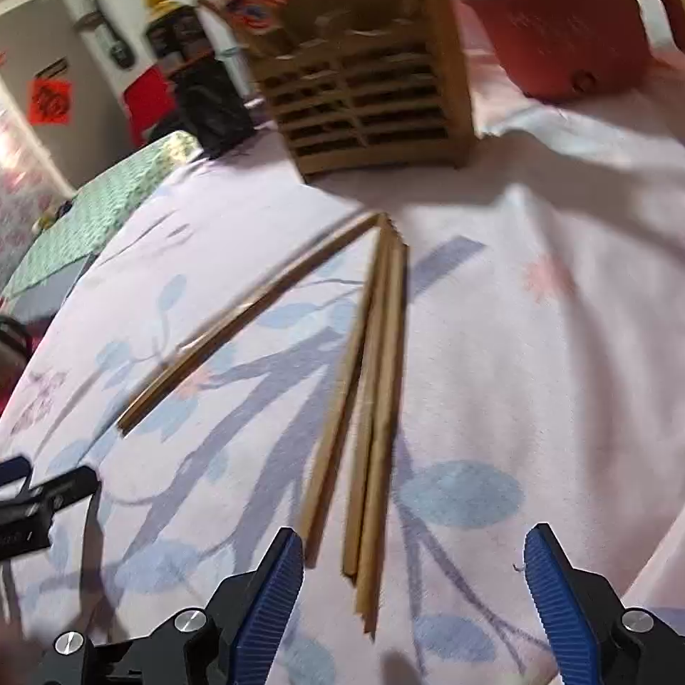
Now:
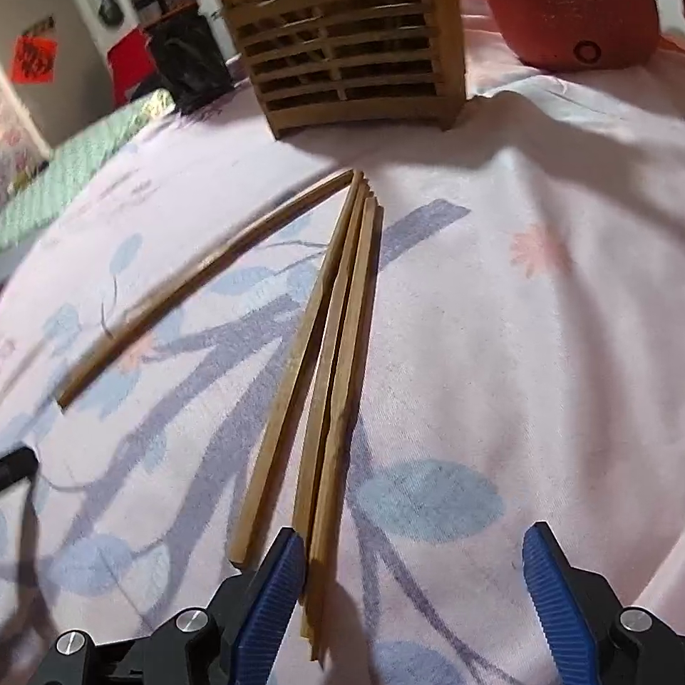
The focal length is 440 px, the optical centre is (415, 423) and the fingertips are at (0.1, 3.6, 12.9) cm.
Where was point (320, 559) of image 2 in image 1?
[370, 548]
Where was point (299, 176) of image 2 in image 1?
[330, 219]
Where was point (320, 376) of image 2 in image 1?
[364, 396]
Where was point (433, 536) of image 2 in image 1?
[465, 524]
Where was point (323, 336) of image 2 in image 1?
[364, 361]
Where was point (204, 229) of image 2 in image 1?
[246, 269]
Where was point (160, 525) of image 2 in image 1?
[224, 529]
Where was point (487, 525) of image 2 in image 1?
[510, 514]
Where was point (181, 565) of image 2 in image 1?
[245, 562]
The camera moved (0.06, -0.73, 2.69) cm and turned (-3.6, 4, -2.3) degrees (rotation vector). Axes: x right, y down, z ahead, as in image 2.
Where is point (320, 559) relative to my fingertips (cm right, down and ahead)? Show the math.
In image 1: (370, 548)
Lens distortion: small
With the camera's turn undone = (370, 548) rotated by (3.6, -4, 2.3) degrees = (335, 517)
Shift in y = 517 − 559 = -42 px
Pixels from centre = 517 − 423 = 94 px
Depth = (focal length × move down − pixels from centre × move ahead) ÷ shift = (440 × (-0.73) − 94 × 2.69) ÷ (-42) = (-321.2 − 252.86) ÷ (-42) = -574.06 ÷ (-42) = 13.7 cm
Right of the camera ≈ -3.1 cm
Down from the camera ≈ 4.5 cm
From the fingertips = (right, down, depth) − fingertips = (-3.1, 4.5, 13.7) − (0.1, 3.6, 12.9) = (-3.2, 0.9, 0.8) cm
If I closed now, would that point be between the fingertips? maybe
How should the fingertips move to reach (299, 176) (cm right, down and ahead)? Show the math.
In image 1: (330, 219)
Lens distortion: too large to triangulate
Depth ≈ 23.6 cm
Right of the camera ≈ -7.2 cm
Down from the camera ≈ -15.4 cm
From the fingertips = (right, down, depth) − fingertips = (-7.2, -15.4, 23.6) − (0.1, 3.6, 12.9) = (-7.3, -19.0, 10.7) cm
If I closed now, would that point be between the fingertips? no
